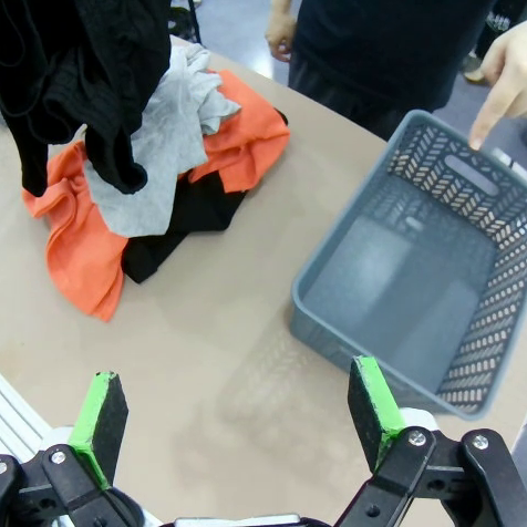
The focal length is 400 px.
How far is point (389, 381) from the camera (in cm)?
36.7
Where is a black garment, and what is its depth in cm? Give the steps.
Location: (204, 208)
Endpoints: (137, 282), (221, 183)
Size in the image = √((221 − 137)² + (282 − 183)²) = 130 px
True size ≈ 15.9 cm
Depth = focal length × true size / size in the image = 400 × 15.9 / 130 = 48.9 cm
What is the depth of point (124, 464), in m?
0.401
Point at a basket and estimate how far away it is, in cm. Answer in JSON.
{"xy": [417, 282], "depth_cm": 49.2}
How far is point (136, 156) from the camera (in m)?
0.413
